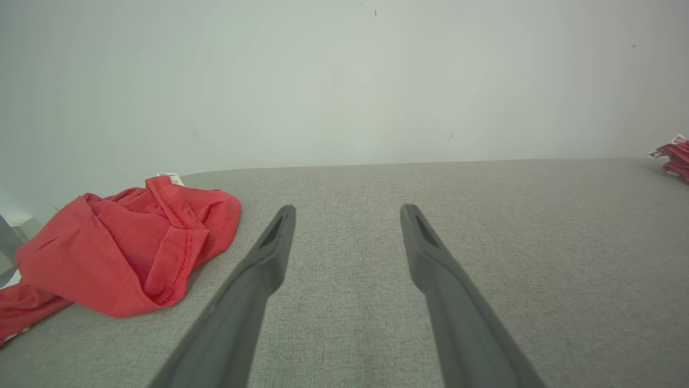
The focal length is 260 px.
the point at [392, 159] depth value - 64.0cm
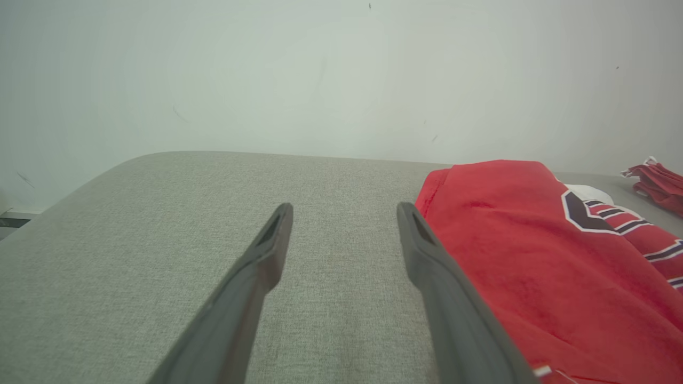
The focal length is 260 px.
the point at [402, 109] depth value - 58.0cm
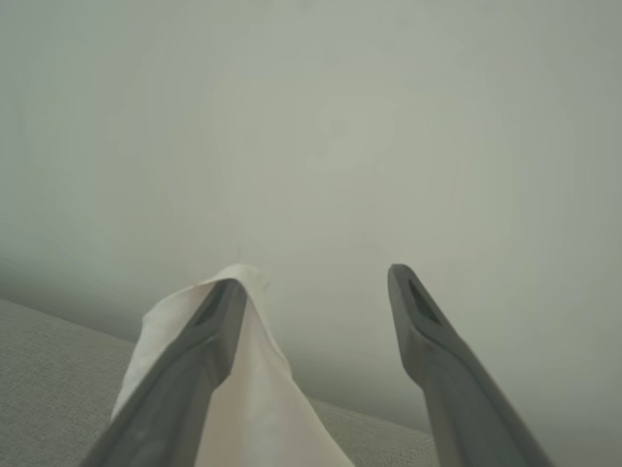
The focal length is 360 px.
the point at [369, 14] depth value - 25.8cm
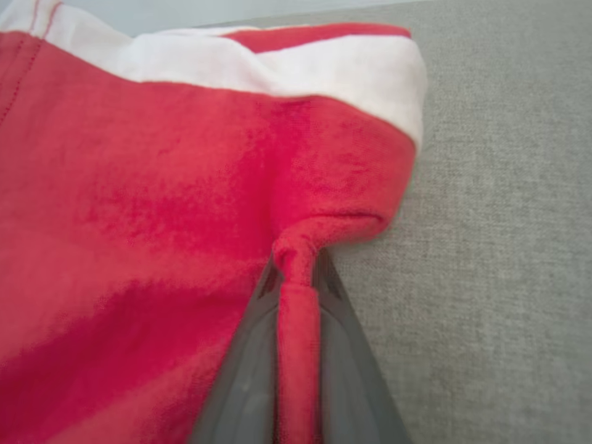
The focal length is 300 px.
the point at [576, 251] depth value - 8.4cm
